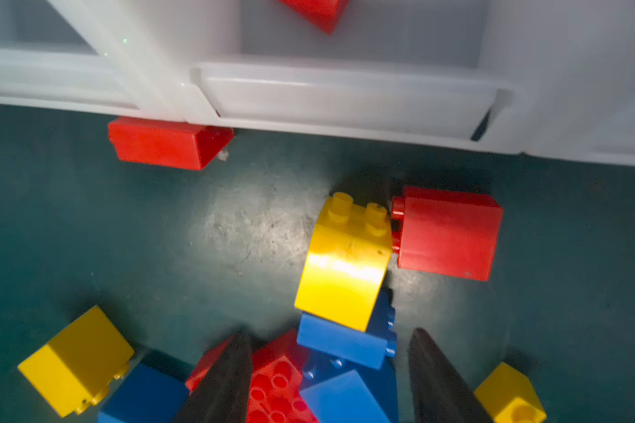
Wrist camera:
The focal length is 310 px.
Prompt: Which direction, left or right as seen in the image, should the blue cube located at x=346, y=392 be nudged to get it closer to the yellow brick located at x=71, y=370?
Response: left

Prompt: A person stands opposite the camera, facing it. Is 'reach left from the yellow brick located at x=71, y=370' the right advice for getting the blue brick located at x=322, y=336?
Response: yes

